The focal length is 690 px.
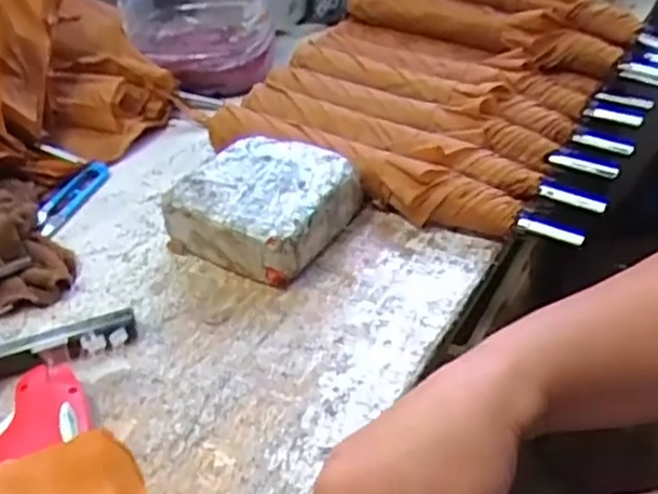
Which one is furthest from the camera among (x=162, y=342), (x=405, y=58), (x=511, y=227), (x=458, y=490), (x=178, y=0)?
(x=178, y=0)

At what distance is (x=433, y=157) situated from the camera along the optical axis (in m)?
0.554

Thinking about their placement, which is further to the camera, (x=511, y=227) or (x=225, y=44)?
(x=225, y=44)

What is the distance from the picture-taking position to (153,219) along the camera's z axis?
592mm

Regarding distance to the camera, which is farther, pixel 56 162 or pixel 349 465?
pixel 56 162

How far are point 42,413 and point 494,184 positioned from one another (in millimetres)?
368

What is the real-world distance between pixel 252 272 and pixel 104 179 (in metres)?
0.212

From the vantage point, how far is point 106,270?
0.547m

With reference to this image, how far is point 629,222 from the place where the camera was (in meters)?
1.257

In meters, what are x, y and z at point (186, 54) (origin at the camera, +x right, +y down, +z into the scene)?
(-0.154, -0.208, 0.747)

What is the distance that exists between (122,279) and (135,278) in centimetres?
1.0

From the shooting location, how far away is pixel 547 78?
26.32 inches

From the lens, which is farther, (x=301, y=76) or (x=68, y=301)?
(x=301, y=76)

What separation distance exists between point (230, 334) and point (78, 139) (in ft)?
0.983

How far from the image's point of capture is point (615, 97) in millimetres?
684

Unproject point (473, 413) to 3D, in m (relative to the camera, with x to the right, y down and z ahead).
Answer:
(0.057, 0.066, 0.273)

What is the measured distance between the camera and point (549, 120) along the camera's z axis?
24.38 inches

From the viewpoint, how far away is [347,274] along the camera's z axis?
52.7 centimetres

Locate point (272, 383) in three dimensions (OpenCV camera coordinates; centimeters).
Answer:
(-3.6, 8.8, 44.8)

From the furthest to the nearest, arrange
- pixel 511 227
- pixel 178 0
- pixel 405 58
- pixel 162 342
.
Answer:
1. pixel 178 0
2. pixel 405 58
3. pixel 511 227
4. pixel 162 342

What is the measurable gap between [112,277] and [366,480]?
1.101ft

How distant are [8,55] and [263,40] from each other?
263mm

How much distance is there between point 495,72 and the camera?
65.5 cm
